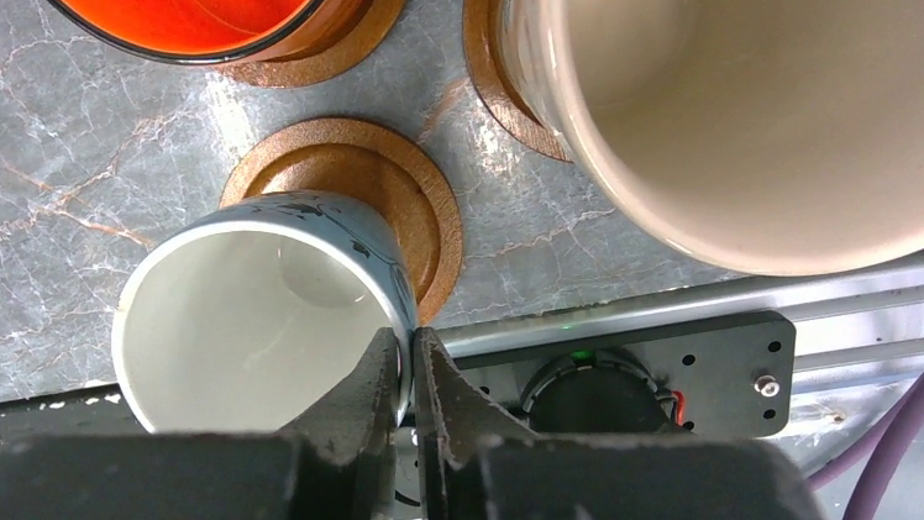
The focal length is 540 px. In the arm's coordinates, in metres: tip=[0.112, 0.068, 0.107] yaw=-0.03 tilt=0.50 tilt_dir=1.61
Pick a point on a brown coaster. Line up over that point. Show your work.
Brown coaster: pixel (386, 183)
Spot straight below the gripper: (418, 236)
Gap right in the image ≈ -0.014 m
Gap up in the image ≈ 0.024 m
Image right, in the arm's axes = (cos(yaw), sin(yaw)) = (cos(-0.03), sin(-0.03)) = (1.000, -0.030)
Image up, in the arm's axes = (-sin(yaw), cos(yaw)) = (0.030, 1.000)
Move = gap right * image right + gap up * image up = -0.014 * (1.000, -0.030) + 0.024 * (0.030, 1.000) = (-0.013, 0.024) m
Target = tip + move = (0.112, 0.068) + (-0.013, 0.024) = (0.099, 0.092) m
Length of the move = sqrt((-0.013)^2 + 0.024^2) = 0.027 m
Already lined up (within 0.02 m)? 0.027 >= 0.02, so no
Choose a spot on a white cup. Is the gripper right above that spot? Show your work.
White cup: pixel (250, 337)
Spot straight below the gripper: (418, 236)
Gap right in the image ≈ -0.057 m
Gap up in the image ≈ -0.018 m
Image right, in the arm's axes = (cos(yaw), sin(yaw)) = (cos(-0.03), sin(-0.03)) = (1.000, -0.030)
Image up, in the arm's axes = (-sin(yaw), cos(yaw)) = (0.030, 1.000)
Move = gap right * image right + gap up * image up = -0.057 * (1.000, -0.030) + (-0.018) * (0.030, 1.000) = (-0.058, -0.016) m
Target = tip + move = (0.112, 0.068) + (-0.058, -0.016) = (0.054, 0.052) m
Length of the move = sqrt((-0.058)^2 + (-0.016)^2) = 0.060 m
Lined up (within 0.02 m)? 0.060 >= 0.02, so no
